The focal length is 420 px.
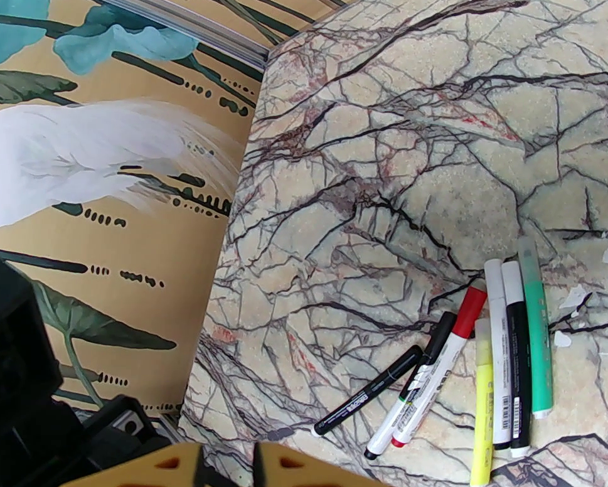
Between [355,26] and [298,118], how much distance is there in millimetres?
162

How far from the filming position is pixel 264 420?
478mm

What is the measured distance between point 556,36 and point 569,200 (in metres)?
0.15

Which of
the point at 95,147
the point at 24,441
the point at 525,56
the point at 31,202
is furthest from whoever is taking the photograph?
the point at 95,147

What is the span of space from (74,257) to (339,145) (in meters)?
0.45

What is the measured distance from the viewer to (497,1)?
0.34m

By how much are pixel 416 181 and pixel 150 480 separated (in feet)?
1.22

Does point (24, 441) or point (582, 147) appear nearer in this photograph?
point (24, 441)

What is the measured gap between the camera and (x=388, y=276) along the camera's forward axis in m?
0.40

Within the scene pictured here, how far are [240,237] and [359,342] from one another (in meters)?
0.30

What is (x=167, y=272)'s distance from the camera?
0.71m

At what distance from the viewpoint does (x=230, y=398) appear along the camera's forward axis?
0.55m

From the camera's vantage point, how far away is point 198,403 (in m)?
0.61

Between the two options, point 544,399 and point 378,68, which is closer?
point 544,399

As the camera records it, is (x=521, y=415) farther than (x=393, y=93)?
No

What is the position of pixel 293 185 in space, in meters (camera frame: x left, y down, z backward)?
(0.014, -0.077, -0.567)

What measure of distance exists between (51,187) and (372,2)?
567 millimetres

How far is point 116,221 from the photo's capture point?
652 mm

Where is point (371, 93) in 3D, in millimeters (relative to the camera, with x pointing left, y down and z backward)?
(-85, -176, -478)

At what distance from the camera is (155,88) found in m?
0.69

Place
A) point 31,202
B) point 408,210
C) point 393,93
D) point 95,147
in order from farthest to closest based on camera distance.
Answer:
point 95,147 → point 31,202 → point 393,93 → point 408,210

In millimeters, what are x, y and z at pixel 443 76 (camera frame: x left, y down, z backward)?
(-150, -166, -392)

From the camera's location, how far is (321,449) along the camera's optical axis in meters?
0.40
